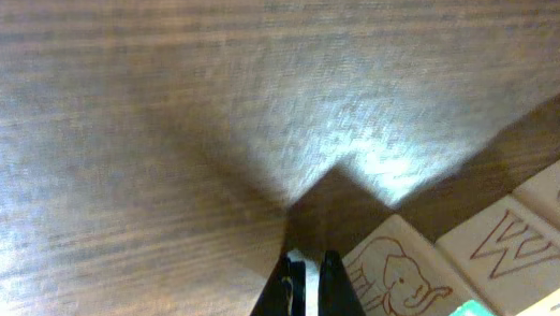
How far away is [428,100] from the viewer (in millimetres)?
82

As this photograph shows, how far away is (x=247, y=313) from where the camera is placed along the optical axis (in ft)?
0.336

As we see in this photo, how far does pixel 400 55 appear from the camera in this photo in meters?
0.074

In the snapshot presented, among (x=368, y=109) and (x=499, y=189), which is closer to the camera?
(x=368, y=109)

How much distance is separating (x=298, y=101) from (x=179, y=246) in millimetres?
44

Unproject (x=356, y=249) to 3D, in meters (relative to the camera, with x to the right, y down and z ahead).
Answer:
(0.023, 0.027, 0.101)

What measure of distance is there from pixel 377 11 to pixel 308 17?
0.048 ft

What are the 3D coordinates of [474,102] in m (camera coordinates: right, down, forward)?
(0.050, -0.014, 0.087)

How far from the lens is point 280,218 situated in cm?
8.8

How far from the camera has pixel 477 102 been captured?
0.087 meters

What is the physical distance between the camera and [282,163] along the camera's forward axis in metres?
0.079

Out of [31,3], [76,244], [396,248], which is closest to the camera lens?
[31,3]

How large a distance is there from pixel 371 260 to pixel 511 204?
0.052 meters

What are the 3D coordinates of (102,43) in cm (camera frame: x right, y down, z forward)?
(-2.9, -1.8, 5.7)

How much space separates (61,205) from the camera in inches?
2.73

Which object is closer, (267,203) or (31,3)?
(31,3)

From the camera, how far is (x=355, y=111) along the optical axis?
7.8 cm

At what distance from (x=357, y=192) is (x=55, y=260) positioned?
0.070 meters

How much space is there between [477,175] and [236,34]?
0.272 ft

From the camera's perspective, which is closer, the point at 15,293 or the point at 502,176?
the point at 15,293

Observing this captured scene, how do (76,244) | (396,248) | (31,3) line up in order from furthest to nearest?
1. (396,248)
2. (76,244)
3. (31,3)

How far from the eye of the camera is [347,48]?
6.9cm
